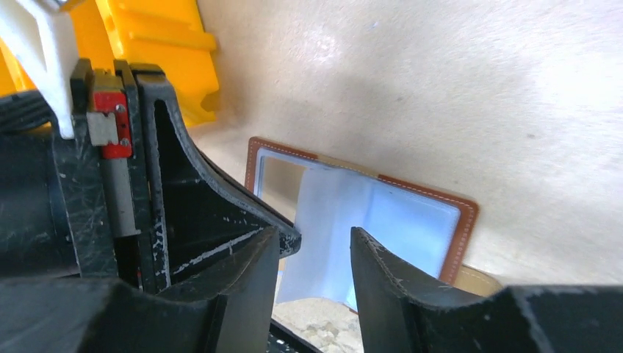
From where the camera stands, is the spot at column 52, row 273 or the spot at column 249, row 282 closer? Use a full sentence.
Comparing the spot at column 52, row 273 and the spot at column 249, row 282, the smaller distance from the camera belongs to the spot at column 249, row 282.
Please give distance of the spot at column 52, row 273 from the spot at column 40, row 44. No need to be exact. Use a full sentence.
As the crow flies, the spot at column 52, row 273 to the spot at column 40, row 44 is 7 cm.
How far is the spot at column 249, row 282 to the spot at column 40, row 164? No need to be exact. Use a full sentence.
As the crow flies, the spot at column 249, row 282 to the spot at column 40, row 164 is 8 cm.
